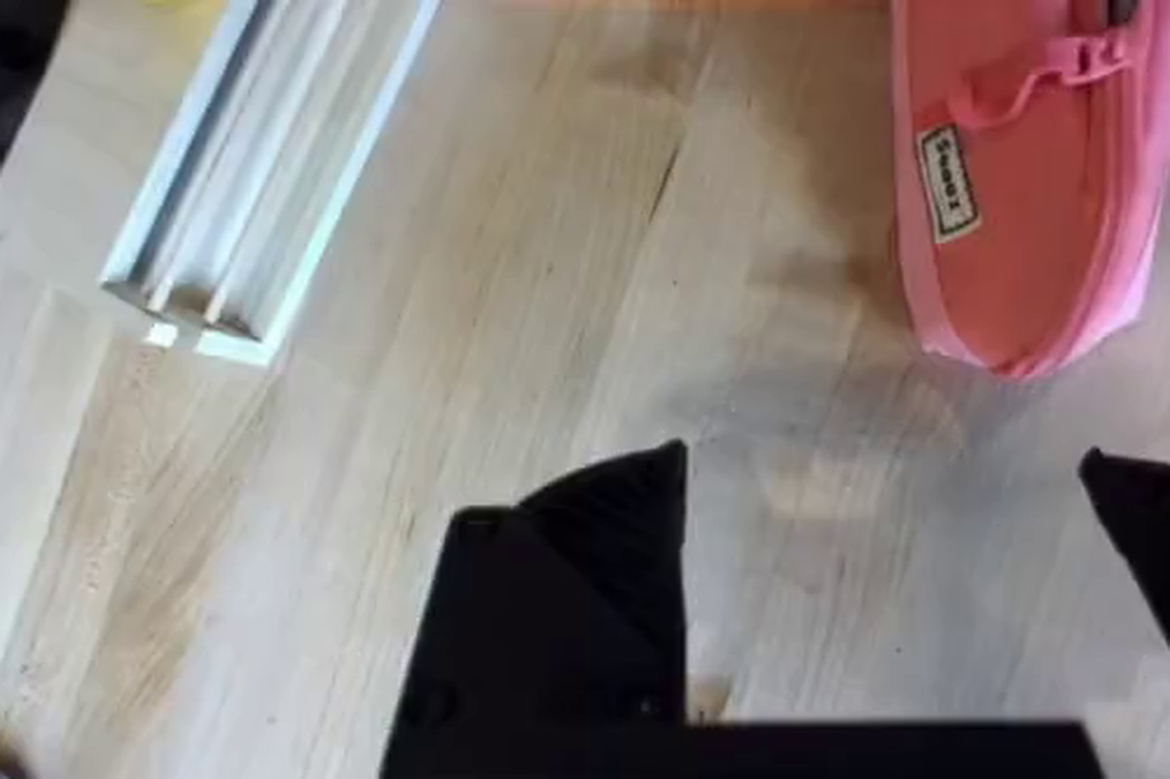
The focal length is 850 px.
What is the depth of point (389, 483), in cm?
35.5
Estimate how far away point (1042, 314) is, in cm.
25.9
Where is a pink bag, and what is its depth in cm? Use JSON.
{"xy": [1037, 85], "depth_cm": 23.6}
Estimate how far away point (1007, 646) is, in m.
0.296
